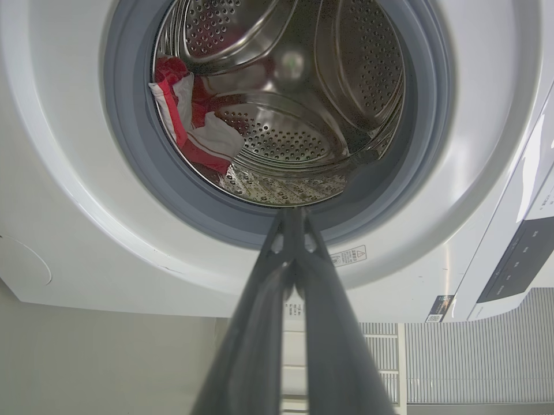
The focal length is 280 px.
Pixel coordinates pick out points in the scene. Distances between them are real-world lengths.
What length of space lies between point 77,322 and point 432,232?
0.756m

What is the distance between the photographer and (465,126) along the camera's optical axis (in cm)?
25.6

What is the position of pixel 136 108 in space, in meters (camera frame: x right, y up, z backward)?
(-0.146, 0.104, -0.303)

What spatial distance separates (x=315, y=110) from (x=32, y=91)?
50.8cm

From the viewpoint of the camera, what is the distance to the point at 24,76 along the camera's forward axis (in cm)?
27.6

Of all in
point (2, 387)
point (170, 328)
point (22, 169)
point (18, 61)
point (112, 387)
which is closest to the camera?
point (18, 61)

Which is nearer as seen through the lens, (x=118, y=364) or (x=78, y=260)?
(x=78, y=260)

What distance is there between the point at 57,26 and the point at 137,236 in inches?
9.56

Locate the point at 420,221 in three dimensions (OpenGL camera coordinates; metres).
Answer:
(0.168, -0.016, -0.320)

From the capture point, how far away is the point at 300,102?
0.653m

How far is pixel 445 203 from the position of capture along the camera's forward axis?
304 mm

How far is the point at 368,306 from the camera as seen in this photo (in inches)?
15.43

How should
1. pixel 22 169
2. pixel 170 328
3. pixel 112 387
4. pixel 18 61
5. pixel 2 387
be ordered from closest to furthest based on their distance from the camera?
pixel 18 61
pixel 22 169
pixel 2 387
pixel 112 387
pixel 170 328

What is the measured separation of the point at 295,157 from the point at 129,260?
442 millimetres

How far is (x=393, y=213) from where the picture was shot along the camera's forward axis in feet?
1.051

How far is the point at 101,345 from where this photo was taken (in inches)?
29.18

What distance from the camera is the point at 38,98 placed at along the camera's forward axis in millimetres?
295

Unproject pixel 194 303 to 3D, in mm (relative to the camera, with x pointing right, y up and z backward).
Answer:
(-122, -143, -438)

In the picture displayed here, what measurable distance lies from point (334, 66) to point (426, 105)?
0.397m

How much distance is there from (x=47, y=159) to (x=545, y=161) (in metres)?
0.520

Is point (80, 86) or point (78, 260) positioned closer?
point (80, 86)

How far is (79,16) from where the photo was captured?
248mm

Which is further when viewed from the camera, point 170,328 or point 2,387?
point 170,328
